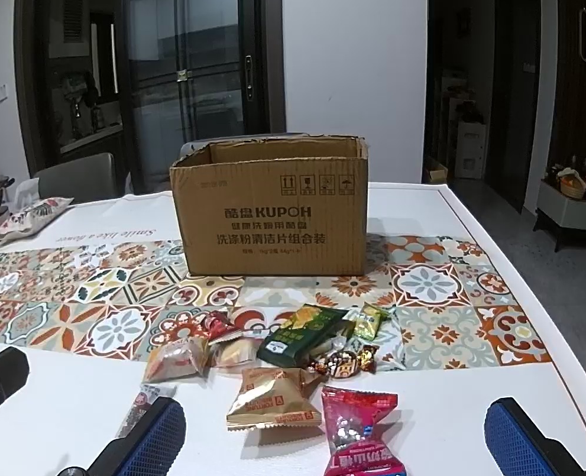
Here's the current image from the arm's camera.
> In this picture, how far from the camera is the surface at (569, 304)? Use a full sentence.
Along the camera's viewing axis, the surface at (569, 304) is 1442 mm out.
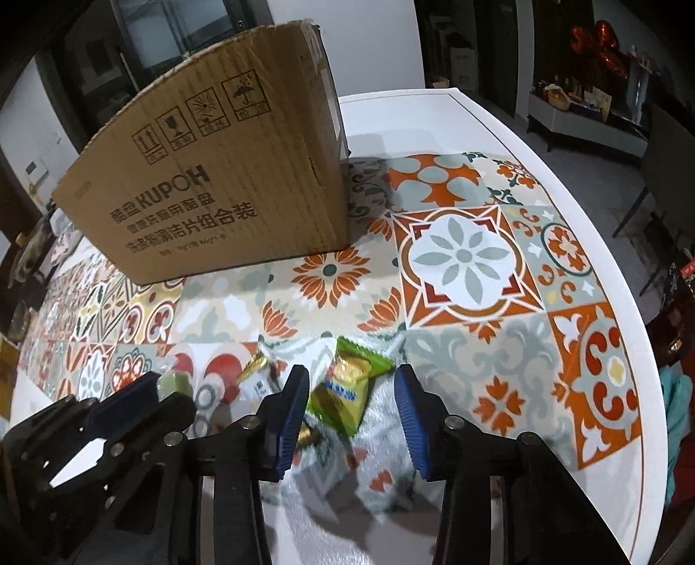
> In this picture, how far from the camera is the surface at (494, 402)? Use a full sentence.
Along the camera's viewing axis, the surface at (494, 402) is 116 mm out.
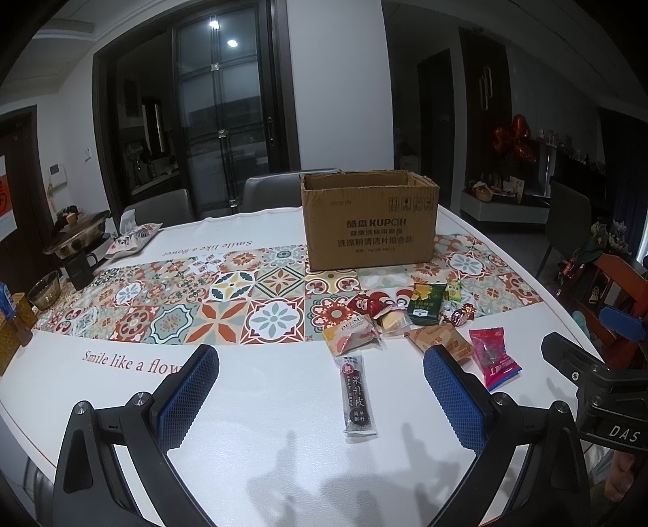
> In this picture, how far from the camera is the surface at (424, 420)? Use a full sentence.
Along the camera's viewing axis, the surface at (424, 420) is 207 mm out.
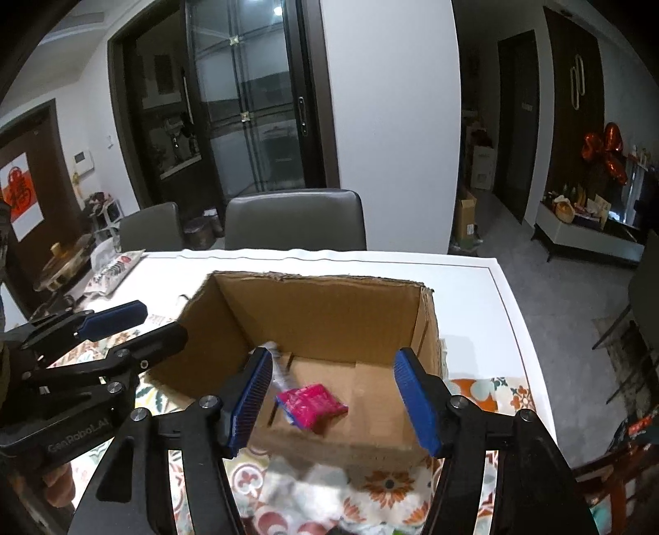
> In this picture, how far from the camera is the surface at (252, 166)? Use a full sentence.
Along the camera's viewing axis, the surface at (252, 166) is 1335 mm out.
